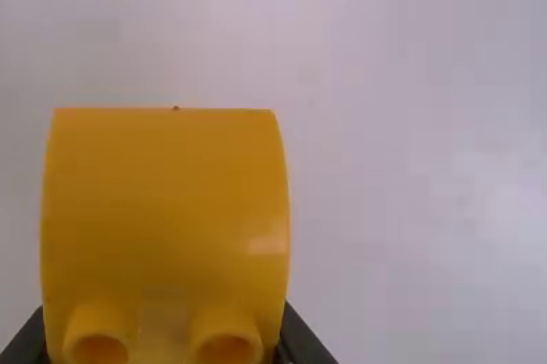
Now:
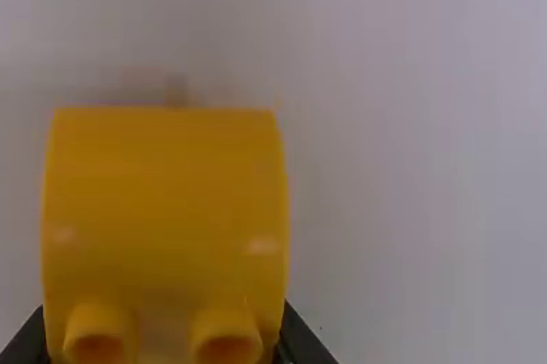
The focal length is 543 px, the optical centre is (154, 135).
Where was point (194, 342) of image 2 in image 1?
moved
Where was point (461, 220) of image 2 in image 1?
[399, 164]
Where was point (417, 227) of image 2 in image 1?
[374, 162]
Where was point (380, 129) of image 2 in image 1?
[373, 93]
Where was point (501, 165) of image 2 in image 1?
[429, 136]
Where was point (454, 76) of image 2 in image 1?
[420, 75]
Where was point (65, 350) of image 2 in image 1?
on the gripper
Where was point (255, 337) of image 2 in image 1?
on the gripper
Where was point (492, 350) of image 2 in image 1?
[390, 257]
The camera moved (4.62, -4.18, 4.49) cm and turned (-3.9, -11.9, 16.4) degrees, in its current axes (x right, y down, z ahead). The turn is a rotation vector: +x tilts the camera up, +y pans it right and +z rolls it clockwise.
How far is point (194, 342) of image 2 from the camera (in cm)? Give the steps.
Same point in image 1: it moved, so can't triangulate
Estimated depth ≈ 7.0 cm
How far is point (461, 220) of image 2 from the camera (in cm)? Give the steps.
Same point in image 1: (399, 164)
Lens distortion: small
Without the rotation = (399, 164) rotated by (3.9, 11.9, -16.4) degrees = (543, 32)
Shift in y = 32 - 220 = -188 px
Pixels from centre = 32 - 135 = -103 px
Depth = (focal length * move down - pixels from centre * move ahead) / shift = (543 * (-4.18) - (-103) * 4.49) / (-188) = (-2269.74 - (-462.47)) / (-188) = -1807.27 / (-188) = 9.6 cm
